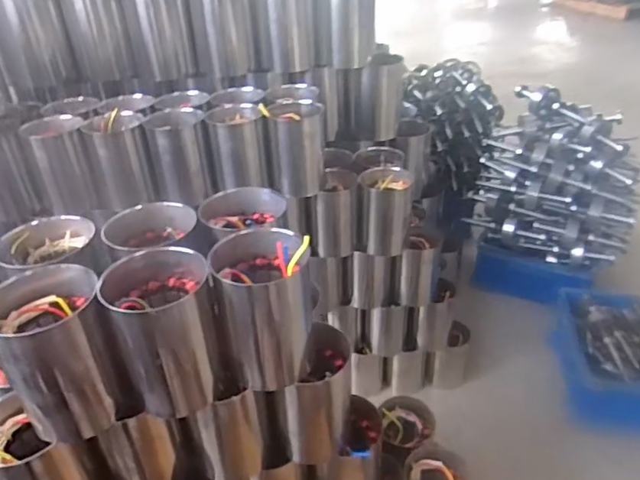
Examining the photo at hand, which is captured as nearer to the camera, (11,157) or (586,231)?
(11,157)

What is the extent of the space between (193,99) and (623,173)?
92.8cm

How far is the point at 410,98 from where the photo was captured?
1.38m

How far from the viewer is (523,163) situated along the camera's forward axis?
1.23 metres

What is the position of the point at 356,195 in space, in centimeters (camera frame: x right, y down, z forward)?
(6.1, -7.4, 86.5)

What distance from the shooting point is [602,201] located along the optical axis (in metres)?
1.17

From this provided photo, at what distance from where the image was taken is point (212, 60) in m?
1.01

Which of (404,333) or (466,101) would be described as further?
(466,101)

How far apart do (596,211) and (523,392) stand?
0.46 m

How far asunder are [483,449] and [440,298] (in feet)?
0.97

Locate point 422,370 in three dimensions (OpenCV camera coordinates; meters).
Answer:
(0.219, 0.279, 1.113)

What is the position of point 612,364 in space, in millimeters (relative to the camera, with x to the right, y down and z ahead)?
(568, 241, 1009)

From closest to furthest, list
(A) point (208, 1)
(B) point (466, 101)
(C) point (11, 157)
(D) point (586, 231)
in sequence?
1. (C) point (11, 157)
2. (A) point (208, 1)
3. (D) point (586, 231)
4. (B) point (466, 101)

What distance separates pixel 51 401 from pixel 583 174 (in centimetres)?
112.3

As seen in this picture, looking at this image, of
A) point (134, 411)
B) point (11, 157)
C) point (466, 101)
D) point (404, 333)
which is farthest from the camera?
point (466, 101)

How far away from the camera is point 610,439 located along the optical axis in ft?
3.23

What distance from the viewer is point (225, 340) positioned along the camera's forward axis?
1.602ft

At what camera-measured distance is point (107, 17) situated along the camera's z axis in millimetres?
963

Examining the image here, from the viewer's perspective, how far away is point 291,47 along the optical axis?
101.4 cm

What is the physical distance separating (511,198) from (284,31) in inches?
25.02

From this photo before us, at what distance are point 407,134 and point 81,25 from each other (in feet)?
2.21

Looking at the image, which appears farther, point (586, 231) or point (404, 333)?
point (586, 231)

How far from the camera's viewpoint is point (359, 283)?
972 mm
